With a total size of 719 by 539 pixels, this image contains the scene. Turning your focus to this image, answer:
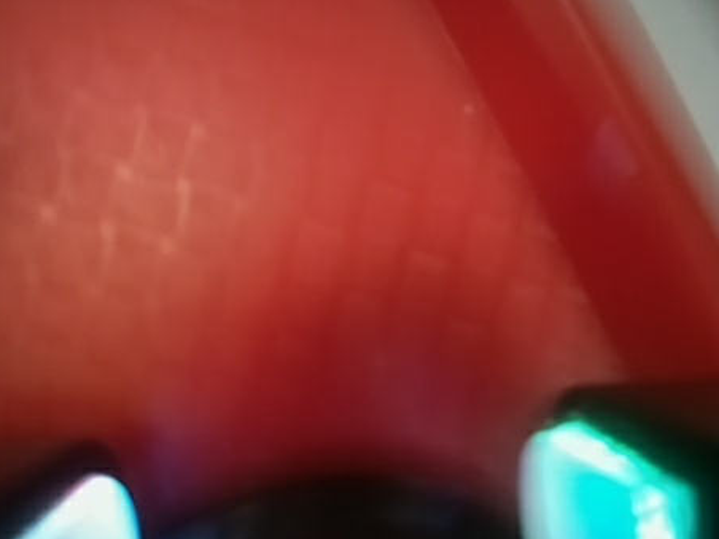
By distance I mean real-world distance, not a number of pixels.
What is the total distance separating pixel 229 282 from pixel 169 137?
2.7 centimetres

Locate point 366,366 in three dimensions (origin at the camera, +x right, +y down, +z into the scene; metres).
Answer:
(0.001, 0.016, 0.088)

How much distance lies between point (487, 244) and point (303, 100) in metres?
0.041

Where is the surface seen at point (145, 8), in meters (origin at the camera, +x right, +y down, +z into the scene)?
(-0.037, -0.045, 0.088)

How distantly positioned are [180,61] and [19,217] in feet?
0.124

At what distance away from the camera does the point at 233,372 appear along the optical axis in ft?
0.285

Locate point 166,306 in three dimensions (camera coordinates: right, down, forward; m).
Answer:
(-0.033, 0.006, 0.087)

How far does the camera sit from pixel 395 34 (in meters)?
0.094

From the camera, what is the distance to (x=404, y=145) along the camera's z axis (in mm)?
94

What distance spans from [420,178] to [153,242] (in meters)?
0.048

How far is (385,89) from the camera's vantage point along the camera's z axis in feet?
0.306

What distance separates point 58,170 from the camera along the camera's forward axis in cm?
8.5

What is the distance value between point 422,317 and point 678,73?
70mm

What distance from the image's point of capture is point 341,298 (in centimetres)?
9.1

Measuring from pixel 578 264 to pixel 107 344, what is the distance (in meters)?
0.085

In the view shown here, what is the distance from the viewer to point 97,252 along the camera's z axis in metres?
0.086

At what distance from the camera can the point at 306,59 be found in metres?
0.091

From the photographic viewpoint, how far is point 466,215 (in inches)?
3.74
